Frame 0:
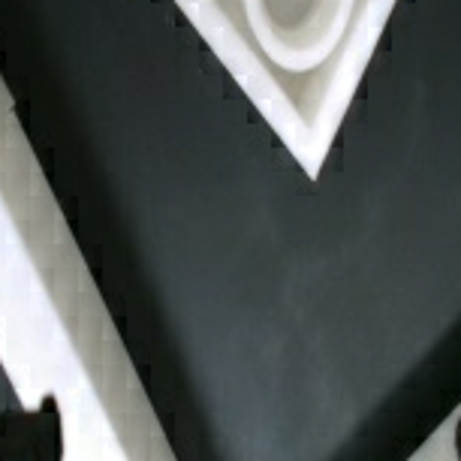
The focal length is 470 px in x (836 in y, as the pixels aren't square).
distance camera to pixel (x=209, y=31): 130 mm
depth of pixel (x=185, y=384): 181 mm
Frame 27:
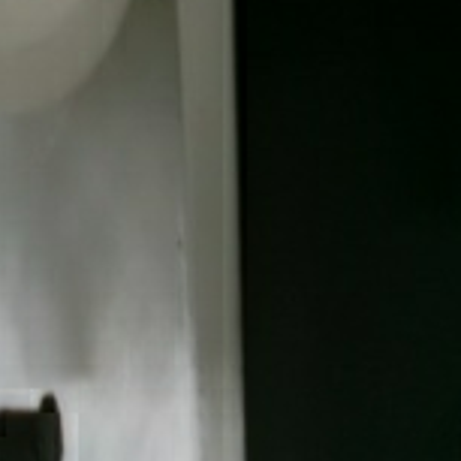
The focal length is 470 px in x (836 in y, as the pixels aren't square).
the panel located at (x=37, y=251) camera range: 93 mm
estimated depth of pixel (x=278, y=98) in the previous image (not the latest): 133 mm
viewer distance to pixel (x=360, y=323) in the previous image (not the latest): 180 mm
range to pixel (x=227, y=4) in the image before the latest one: 157 mm
